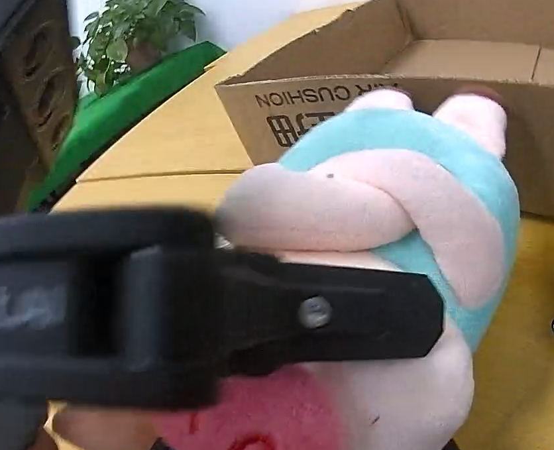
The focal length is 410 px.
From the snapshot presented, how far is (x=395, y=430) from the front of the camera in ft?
0.239

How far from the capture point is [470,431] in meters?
0.107

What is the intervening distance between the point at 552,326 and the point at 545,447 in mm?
46

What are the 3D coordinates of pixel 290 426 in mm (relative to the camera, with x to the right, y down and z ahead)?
(2, 37, 69)

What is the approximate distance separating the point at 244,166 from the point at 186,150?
4.24 inches

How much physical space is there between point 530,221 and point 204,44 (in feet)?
3.686

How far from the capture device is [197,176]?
33.2 cm

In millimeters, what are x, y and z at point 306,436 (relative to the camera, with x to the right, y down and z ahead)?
(5, 39, 69)

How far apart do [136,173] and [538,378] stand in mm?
398

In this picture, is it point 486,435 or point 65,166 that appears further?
point 65,166

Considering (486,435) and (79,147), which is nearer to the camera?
(486,435)

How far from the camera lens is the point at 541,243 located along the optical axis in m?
0.154

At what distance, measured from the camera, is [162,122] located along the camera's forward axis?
1.723 ft

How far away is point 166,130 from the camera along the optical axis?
48.3 centimetres

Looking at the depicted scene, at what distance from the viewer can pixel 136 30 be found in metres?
0.989

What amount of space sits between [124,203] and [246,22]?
970mm

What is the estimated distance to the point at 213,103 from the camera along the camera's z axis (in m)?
0.482

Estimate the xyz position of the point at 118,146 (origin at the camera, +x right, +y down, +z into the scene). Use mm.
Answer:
(-218, -119, 538)

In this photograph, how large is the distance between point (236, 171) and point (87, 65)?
114.8 centimetres

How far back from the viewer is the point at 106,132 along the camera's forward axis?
898 mm
